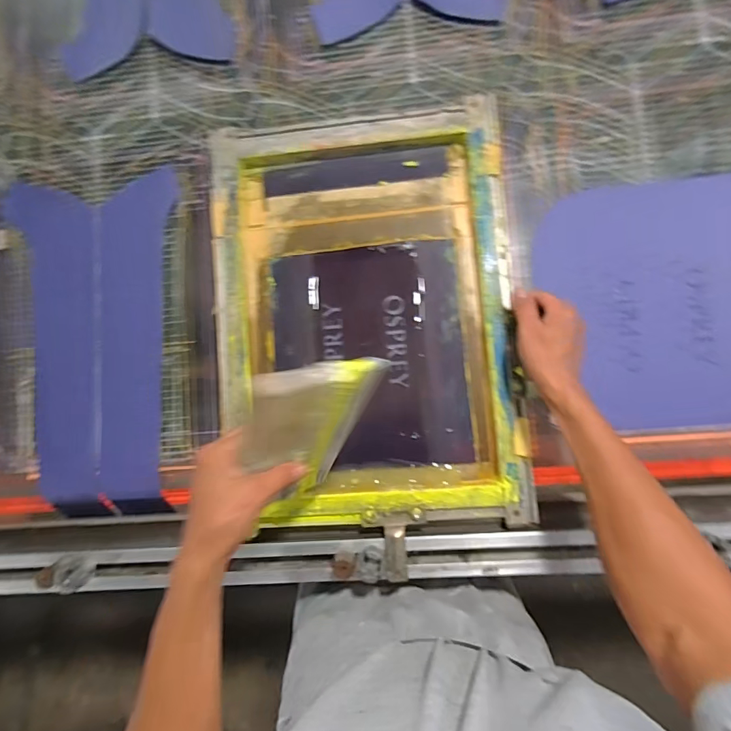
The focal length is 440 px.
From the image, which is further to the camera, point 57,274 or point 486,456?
point 57,274

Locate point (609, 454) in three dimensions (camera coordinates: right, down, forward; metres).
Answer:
(0.230, 0.084, 0.416)

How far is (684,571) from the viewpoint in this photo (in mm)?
344

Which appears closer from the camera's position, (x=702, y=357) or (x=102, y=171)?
(x=702, y=357)

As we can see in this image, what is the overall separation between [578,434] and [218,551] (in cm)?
34.8

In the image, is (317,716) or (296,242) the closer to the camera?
(317,716)

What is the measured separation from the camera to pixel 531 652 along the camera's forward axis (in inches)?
19.43

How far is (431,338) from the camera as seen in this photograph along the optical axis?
596 mm

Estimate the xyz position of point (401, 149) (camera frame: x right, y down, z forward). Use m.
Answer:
(0.049, -0.291, 0.592)

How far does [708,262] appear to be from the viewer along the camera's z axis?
0.556 metres

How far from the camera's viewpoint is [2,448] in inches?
24.88

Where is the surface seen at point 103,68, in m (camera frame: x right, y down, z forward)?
(-0.395, -0.448, 0.666)

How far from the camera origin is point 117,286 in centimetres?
63.6

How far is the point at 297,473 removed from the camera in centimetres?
41.5

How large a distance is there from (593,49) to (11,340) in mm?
914

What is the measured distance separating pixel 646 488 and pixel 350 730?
1.016ft

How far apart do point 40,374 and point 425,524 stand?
588 millimetres

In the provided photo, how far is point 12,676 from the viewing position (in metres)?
1.261

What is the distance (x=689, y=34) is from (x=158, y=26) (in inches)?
28.86

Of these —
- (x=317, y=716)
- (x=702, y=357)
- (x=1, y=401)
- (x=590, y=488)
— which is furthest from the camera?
(x=1, y=401)

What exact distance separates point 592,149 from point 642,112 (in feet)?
0.249

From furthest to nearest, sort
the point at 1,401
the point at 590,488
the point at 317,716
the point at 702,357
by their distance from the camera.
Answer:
the point at 1,401
the point at 702,357
the point at 590,488
the point at 317,716

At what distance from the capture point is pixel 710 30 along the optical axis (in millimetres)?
570
